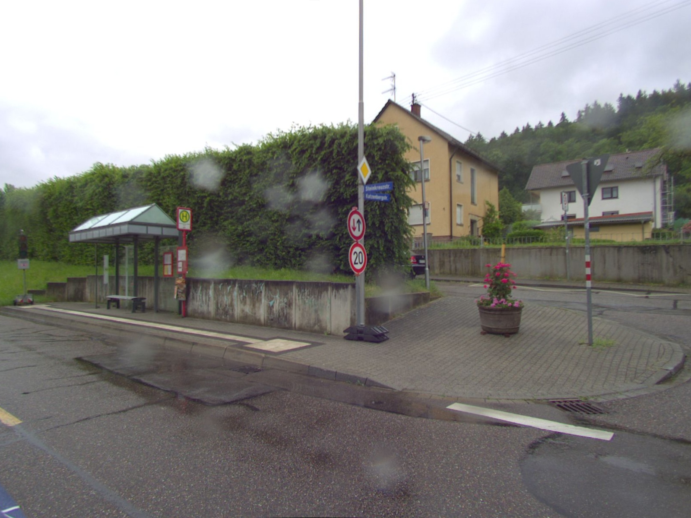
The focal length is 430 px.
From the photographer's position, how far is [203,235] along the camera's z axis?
1561cm

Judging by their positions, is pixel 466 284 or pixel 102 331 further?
pixel 466 284

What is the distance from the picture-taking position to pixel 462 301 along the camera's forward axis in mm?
11114

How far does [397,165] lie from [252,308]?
4.88 meters

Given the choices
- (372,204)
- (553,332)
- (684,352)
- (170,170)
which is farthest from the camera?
(170,170)

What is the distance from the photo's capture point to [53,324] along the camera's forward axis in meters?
12.2

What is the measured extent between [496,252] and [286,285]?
36.3ft

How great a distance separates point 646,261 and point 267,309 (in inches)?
504

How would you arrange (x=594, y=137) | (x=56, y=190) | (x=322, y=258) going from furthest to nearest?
1. (x=56, y=190)
2. (x=322, y=258)
3. (x=594, y=137)

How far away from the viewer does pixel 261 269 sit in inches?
514

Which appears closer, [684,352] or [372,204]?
[684,352]

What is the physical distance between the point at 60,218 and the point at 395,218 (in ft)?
62.1

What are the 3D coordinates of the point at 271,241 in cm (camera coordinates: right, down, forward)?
(-224, -50, 1283)

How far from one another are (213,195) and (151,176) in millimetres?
4071

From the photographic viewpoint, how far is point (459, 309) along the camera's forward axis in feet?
33.2

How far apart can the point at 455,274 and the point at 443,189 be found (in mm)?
9836

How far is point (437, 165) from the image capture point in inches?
1083

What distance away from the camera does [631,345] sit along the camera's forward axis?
6.71 metres

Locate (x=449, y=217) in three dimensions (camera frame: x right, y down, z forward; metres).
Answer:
(6.42, -2.50, 27.14)

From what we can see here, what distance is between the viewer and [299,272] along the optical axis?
11711 millimetres

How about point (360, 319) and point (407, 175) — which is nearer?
point (360, 319)

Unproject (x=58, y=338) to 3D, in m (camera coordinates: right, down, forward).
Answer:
(-6.44, 1.75, 9.29)

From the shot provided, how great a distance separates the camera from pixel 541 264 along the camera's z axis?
16754mm
